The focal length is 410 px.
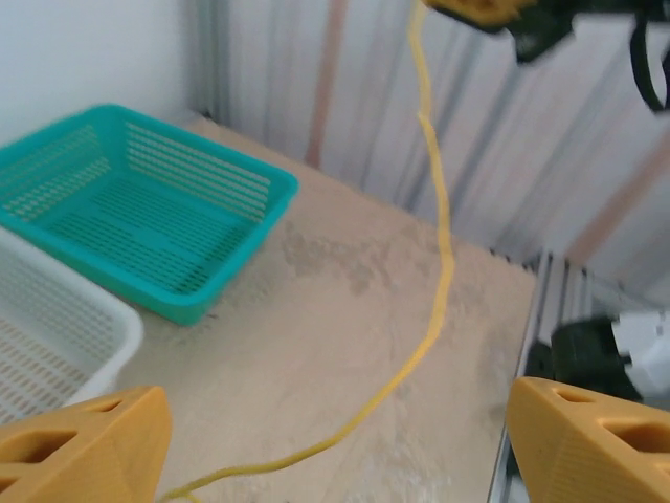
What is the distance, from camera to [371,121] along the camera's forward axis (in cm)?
74.1

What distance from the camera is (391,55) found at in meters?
0.657

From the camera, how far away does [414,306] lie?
1.935 ft

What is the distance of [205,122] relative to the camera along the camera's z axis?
848 mm

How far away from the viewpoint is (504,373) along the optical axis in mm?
537

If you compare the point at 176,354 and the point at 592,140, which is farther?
the point at 592,140

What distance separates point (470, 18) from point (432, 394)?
0.422 m

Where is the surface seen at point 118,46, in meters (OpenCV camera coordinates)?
(-0.367, -0.349, 0.699)

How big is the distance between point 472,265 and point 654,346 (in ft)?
1.033

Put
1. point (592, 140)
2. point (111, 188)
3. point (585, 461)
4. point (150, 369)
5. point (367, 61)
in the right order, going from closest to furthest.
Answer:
point (585, 461), point (150, 369), point (592, 140), point (111, 188), point (367, 61)

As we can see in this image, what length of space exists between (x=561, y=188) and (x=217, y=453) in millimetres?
623

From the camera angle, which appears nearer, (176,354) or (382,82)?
(176,354)

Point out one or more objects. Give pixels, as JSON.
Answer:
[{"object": "yellow cable", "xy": [440, 284]}]

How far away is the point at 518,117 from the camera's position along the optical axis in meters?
0.622

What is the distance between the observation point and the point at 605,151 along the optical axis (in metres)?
0.592

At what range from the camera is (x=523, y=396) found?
0.085m

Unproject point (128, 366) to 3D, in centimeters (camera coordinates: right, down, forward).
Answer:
(-22.8, 13.2, 45.6)

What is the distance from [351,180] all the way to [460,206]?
22.3cm
